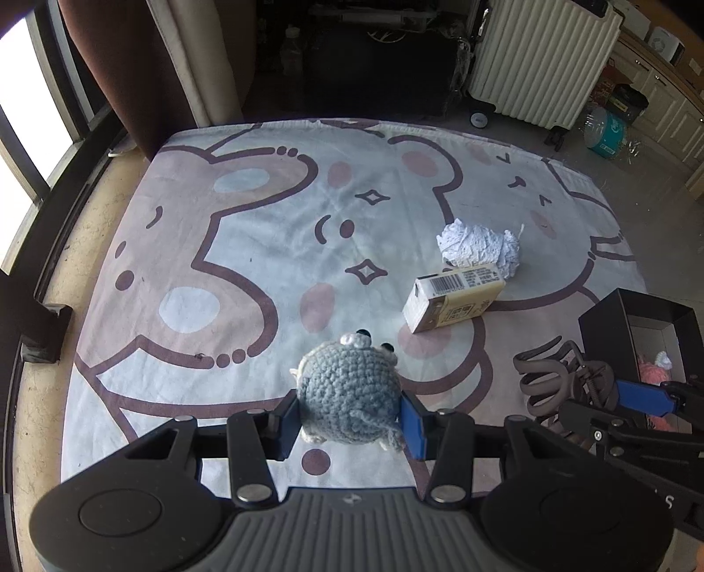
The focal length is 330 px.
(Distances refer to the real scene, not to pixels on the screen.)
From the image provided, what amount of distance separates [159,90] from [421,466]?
518 mm

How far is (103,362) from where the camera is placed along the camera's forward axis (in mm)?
250

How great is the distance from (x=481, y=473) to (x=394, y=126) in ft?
1.396

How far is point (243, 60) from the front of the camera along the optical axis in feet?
1.606

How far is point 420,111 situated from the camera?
672 mm

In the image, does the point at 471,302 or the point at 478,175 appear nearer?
the point at 471,302

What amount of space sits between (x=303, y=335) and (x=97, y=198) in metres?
0.478

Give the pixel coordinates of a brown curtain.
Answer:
(110, 66)

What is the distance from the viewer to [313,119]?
390mm

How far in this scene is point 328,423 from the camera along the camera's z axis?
13.4 centimetres

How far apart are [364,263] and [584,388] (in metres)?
0.213

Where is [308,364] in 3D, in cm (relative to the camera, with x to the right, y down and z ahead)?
(-1.9, 2.0, 14.5)

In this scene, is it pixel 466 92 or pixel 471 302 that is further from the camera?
pixel 466 92

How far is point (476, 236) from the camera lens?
0.276 m

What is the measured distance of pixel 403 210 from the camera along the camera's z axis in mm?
337

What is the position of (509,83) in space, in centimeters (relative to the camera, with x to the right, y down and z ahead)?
(40.8, -61.1, 60.5)

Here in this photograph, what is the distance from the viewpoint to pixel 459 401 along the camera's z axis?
0.835 ft

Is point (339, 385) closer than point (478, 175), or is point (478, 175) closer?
point (339, 385)
